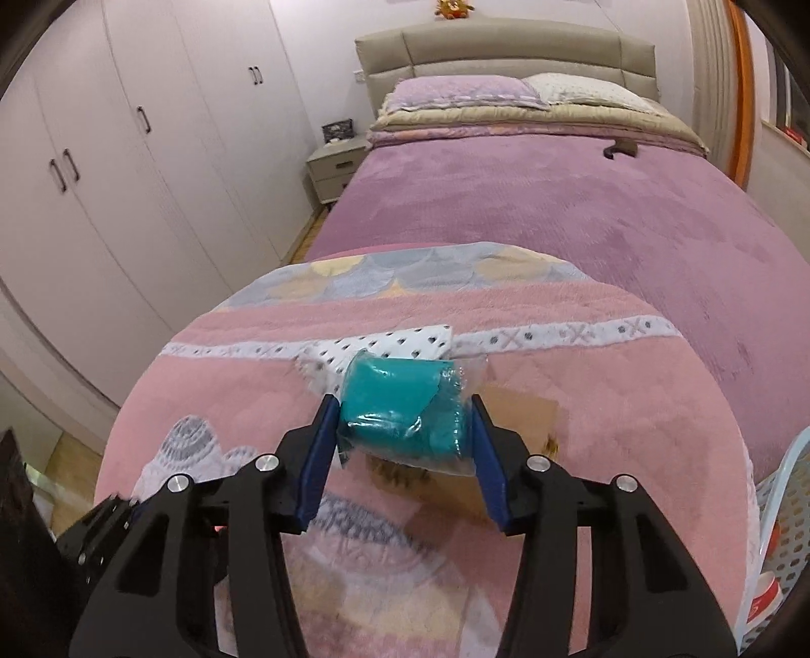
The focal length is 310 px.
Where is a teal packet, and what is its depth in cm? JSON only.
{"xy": [403, 410], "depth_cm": 10.8}
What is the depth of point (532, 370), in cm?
17.1
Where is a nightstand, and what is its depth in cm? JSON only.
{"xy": [333, 165], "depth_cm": 170.3}
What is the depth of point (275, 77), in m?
1.323
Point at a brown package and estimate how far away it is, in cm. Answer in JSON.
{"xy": [527, 414], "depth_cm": 12.5}
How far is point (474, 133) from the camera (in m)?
1.067
